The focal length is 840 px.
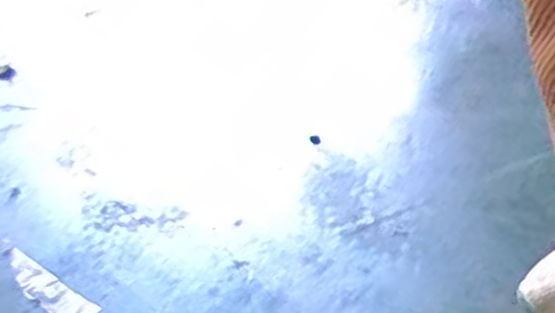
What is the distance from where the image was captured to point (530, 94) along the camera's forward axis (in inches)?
34.96

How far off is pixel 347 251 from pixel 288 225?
0.063 meters

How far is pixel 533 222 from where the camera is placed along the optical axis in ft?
2.373

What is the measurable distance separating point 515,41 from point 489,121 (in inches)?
6.67

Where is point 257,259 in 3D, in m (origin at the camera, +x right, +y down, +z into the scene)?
(-0.017, 0.089, 0.727)

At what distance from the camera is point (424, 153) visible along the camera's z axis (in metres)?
0.836

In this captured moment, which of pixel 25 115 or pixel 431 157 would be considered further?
pixel 25 115

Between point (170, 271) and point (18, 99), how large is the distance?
15.76 inches

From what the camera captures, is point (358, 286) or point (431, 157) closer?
point (358, 286)

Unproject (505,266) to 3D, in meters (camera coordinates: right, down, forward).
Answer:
(0.186, 0.090, 0.680)

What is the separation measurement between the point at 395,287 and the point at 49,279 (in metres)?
0.302

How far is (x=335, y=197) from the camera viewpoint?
788 mm

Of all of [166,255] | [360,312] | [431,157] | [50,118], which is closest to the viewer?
[360,312]

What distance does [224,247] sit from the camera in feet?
2.438

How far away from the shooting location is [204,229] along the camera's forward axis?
0.774m

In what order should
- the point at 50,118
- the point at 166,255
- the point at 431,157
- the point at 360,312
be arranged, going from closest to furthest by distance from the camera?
the point at 360,312 → the point at 166,255 → the point at 431,157 → the point at 50,118

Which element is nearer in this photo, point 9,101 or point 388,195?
point 388,195

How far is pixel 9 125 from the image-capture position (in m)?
0.986

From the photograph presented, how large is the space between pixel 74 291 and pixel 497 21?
60.8cm

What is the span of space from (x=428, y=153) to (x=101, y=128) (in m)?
0.401

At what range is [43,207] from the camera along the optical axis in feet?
2.769

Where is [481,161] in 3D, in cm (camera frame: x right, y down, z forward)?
(19.8, 0.5, 81.1)

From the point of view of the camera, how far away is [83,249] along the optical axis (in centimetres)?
77.8
